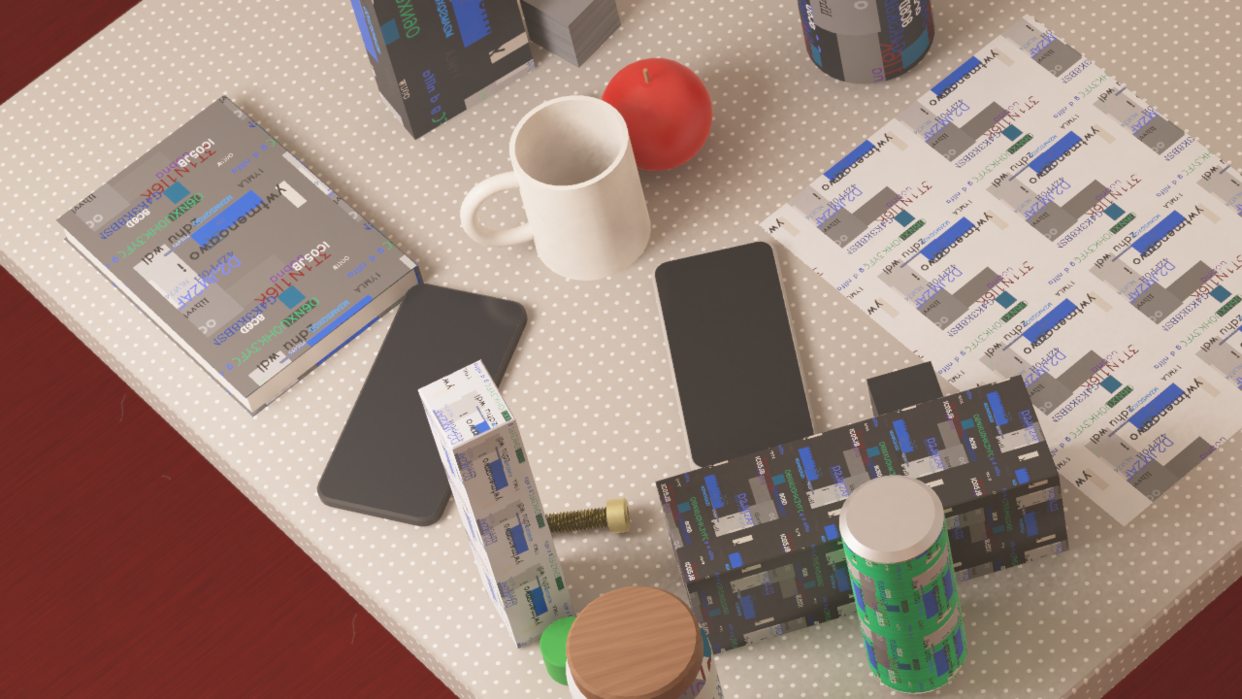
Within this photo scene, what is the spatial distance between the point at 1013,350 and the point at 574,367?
0.806 feet

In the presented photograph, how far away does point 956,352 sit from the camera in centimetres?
243.8

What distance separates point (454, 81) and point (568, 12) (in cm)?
7.8

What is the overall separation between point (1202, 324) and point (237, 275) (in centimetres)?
54.9

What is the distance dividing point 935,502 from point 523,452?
21.1cm

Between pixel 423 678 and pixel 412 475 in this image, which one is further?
pixel 423 678

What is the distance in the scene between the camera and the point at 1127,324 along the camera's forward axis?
2431mm

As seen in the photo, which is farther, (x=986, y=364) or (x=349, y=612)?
(x=349, y=612)

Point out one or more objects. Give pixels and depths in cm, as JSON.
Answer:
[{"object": "can", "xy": [903, 583], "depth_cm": 222.5}, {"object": "mug", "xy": [571, 190], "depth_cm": 244.1}]

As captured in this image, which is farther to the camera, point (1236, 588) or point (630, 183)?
point (1236, 588)

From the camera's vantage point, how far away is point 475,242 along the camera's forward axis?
2537mm

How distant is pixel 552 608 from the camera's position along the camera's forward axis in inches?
92.74

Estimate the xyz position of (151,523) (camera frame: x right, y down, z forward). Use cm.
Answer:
(-35.4, 13.1, 333.0)

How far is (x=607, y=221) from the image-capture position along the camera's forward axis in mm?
2471

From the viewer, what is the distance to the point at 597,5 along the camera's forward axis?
2.585 m

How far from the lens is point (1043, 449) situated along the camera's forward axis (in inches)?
90.66

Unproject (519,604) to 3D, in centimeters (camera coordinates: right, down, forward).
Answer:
(-5.4, 13.5, 234.0)

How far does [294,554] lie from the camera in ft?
10.801
